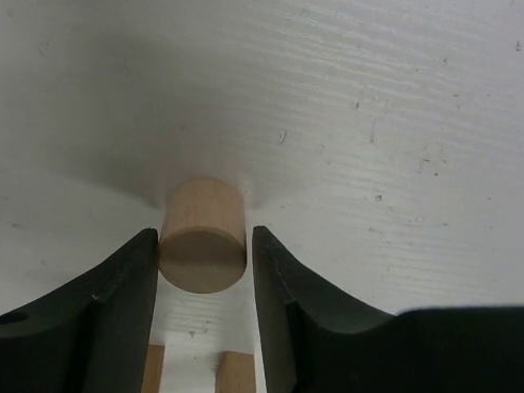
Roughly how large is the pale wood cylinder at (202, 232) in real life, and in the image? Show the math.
Real size ≈ 4.1 cm
Endpoints: (202, 176), (202, 293)
Size in pixels = 293 - 176 = 117 px
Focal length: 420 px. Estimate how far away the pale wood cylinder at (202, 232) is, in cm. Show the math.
Depth = focal length × real size / size in pixels = 420 × 4.1 / 117 = 14.7 cm
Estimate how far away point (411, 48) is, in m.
0.13
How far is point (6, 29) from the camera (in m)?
0.13
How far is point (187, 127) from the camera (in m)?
0.14
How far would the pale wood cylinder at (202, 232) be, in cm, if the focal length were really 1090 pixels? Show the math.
Depth = focal length × real size / size in pixels = 1090 × 4.1 / 117 = 38.2 cm
